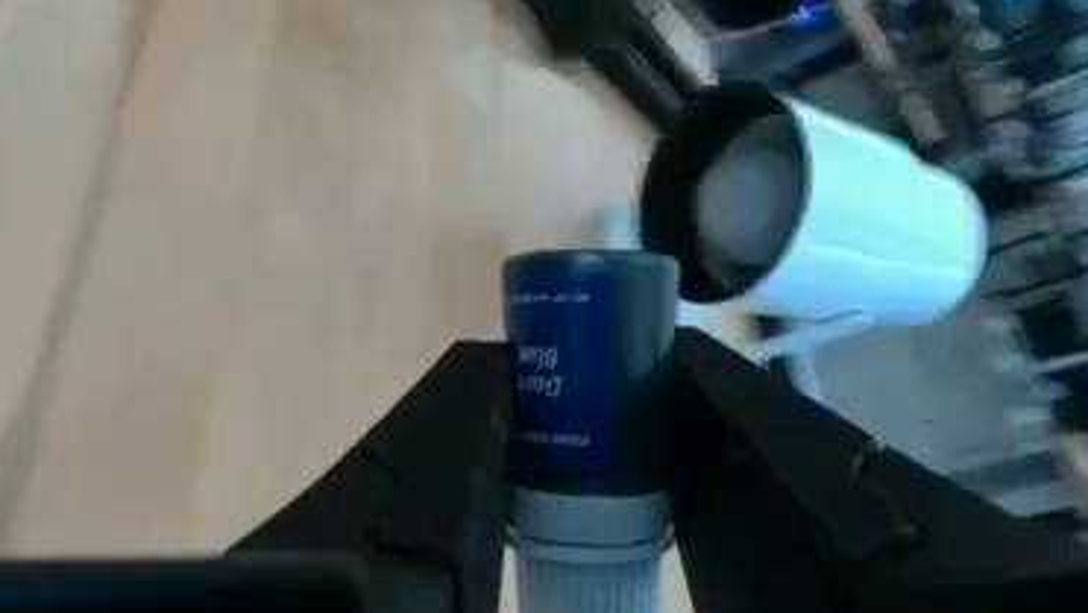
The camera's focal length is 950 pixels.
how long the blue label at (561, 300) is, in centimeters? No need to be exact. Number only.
2

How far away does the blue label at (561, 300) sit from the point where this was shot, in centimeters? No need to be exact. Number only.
9

